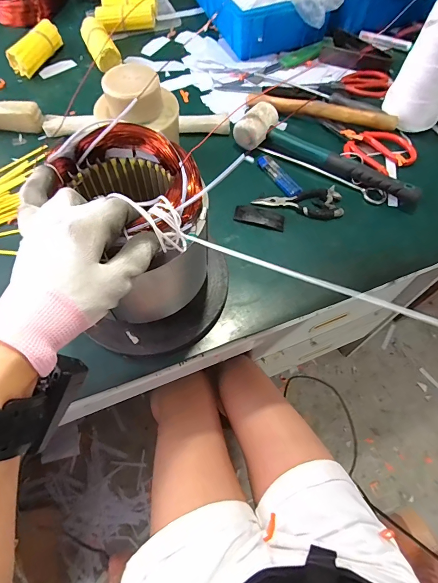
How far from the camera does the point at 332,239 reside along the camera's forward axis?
1.541ft

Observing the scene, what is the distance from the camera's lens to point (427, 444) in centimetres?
101.8

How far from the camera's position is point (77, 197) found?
0.257 meters

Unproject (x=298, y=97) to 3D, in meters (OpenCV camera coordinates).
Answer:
(0.136, -0.333, 0.582)

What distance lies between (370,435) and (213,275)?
86.9 cm

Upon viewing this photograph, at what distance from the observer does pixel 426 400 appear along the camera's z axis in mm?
1077

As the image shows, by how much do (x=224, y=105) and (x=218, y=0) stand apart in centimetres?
21.3

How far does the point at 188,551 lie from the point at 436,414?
3.127 ft

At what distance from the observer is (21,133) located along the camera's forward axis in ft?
1.813

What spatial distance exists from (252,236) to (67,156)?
24.8 centimetres

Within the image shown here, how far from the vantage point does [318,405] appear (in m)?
1.055

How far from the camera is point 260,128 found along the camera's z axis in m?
0.509

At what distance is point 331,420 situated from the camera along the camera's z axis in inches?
40.07

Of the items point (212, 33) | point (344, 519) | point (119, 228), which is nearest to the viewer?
point (119, 228)

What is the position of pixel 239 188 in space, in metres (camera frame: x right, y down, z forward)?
(0.031, -0.155, 0.507)

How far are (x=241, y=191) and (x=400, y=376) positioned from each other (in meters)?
0.933

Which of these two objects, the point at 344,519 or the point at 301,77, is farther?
the point at 301,77

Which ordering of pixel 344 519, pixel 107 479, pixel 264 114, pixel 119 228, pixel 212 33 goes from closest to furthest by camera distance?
pixel 119 228 < pixel 344 519 < pixel 264 114 < pixel 212 33 < pixel 107 479

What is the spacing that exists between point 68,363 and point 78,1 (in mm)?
866

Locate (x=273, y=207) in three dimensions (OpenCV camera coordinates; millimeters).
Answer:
(78, -122, 487)

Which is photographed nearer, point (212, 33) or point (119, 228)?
point (119, 228)

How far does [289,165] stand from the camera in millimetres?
517

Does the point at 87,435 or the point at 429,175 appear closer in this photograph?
the point at 429,175
